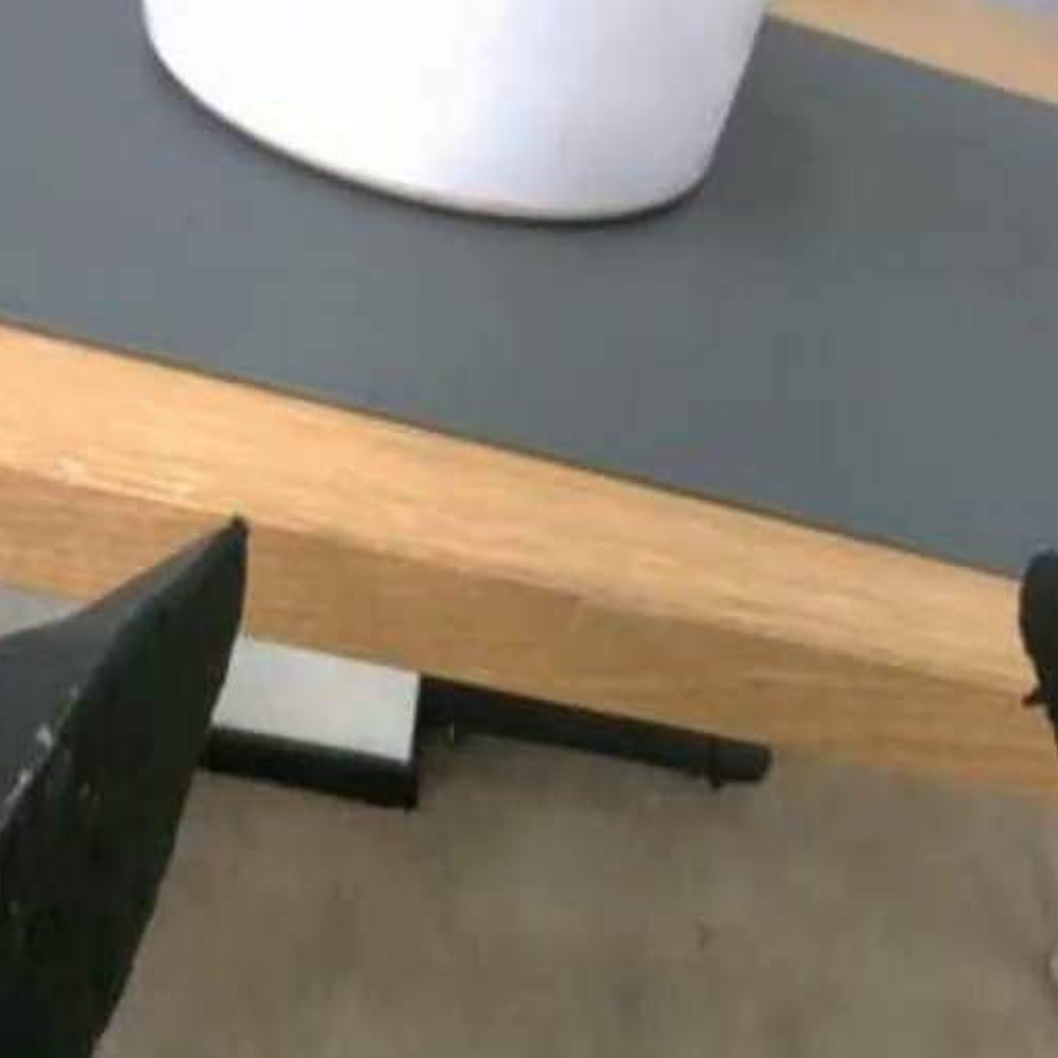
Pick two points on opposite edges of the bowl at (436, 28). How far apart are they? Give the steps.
Physical size ≈ 18.3 cm
Endpoints: (144, 28), (759, 28)
Apparent size = 759 − 144 = 615 px
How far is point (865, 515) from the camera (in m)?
0.236
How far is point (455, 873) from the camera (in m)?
1.114
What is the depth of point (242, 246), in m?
0.250
